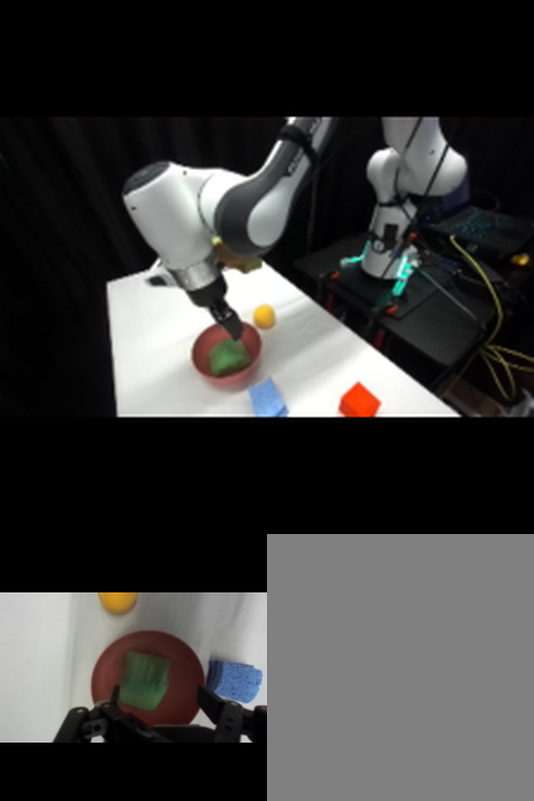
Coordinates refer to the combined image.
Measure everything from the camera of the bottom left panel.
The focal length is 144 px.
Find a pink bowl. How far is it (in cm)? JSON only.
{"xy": [181, 656], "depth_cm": 23.5}
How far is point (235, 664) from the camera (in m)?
0.23
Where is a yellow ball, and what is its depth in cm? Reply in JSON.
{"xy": [117, 600], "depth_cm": 21.3}
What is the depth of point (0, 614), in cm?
26.8
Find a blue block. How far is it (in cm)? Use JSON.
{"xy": [234, 678], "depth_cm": 23.7}
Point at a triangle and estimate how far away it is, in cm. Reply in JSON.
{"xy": [144, 680], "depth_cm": 24.8}
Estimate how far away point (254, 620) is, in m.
0.27
